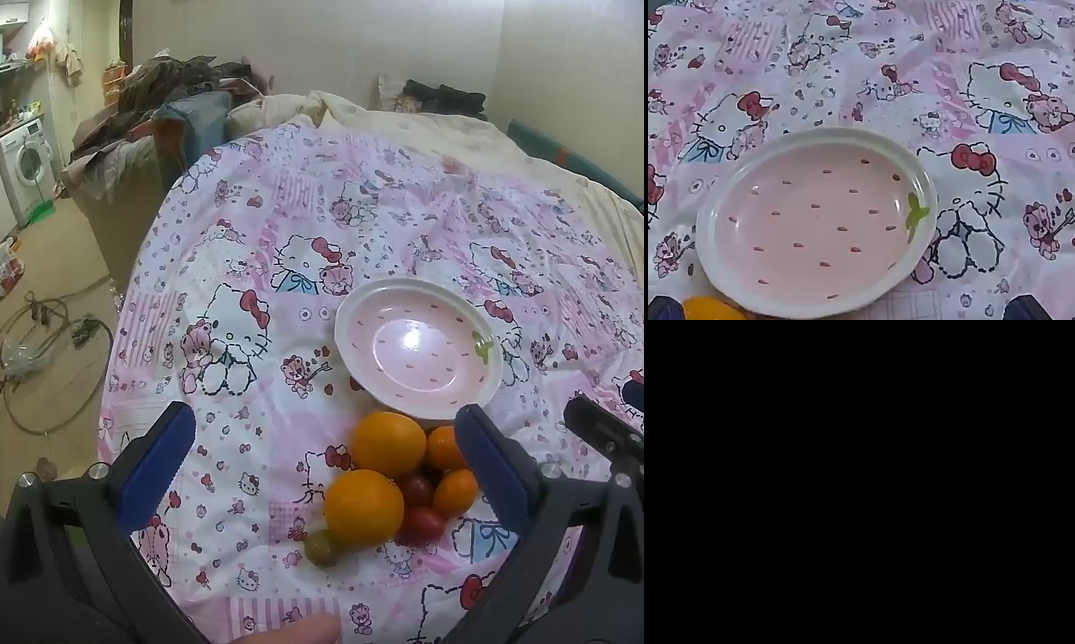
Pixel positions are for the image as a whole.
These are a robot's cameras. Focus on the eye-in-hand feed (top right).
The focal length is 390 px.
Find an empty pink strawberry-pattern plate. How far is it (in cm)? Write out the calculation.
Position in the image: (819, 221)
Opposite edges: (699, 258), (935, 189)
Apparent size = sqrt((935 - 699)^2 + (258 - 189)^2) = 246 px
Real size ≈ 19.6 cm
Depth = focal length * real size / apparent size = 390 * 19.6 / 246 = 31.1 cm
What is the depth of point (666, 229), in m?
0.34
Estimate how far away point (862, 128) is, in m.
0.40
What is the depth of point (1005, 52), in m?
0.45
